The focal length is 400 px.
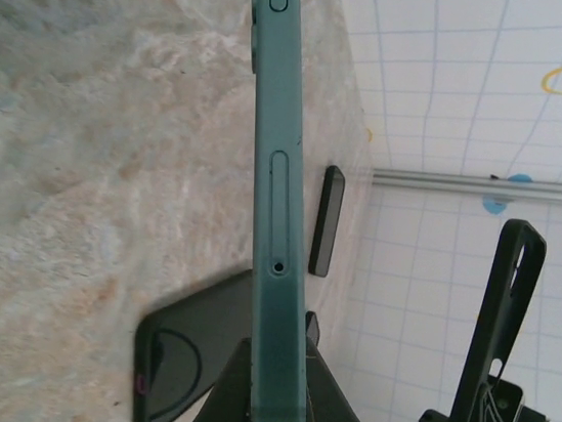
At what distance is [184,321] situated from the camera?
245 mm

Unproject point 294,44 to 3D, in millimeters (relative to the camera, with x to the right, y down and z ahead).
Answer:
(2, -31, 76)

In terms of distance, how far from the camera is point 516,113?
67.8cm

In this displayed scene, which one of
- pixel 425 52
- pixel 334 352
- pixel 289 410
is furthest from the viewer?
pixel 334 352

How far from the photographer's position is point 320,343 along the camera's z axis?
642 millimetres

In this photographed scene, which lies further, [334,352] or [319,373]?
[334,352]

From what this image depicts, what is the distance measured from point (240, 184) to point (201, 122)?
7.2 cm

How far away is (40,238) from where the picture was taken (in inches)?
6.13

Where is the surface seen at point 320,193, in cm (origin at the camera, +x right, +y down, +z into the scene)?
(5.2, -2.3, 53.3)

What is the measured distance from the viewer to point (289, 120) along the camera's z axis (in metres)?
0.074

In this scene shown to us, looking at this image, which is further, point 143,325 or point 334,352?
point 334,352

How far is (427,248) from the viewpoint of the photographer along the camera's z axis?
35.76 inches

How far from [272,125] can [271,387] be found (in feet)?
0.147

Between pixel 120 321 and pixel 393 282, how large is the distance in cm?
78.2

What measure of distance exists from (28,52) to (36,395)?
0.136 meters

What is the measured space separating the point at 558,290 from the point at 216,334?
2.621 ft

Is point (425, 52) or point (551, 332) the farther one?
point (551, 332)

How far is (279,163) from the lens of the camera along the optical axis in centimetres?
7.2

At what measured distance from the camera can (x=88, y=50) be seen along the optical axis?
0.549 feet

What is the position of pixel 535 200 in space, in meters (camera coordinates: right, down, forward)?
(0.546, -0.023, 0.870)

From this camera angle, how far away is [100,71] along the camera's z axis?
0.175 m

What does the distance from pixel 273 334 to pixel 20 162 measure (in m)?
0.129

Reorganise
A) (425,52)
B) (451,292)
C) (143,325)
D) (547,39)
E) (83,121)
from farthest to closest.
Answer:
(451,292), (425,52), (547,39), (143,325), (83,121)
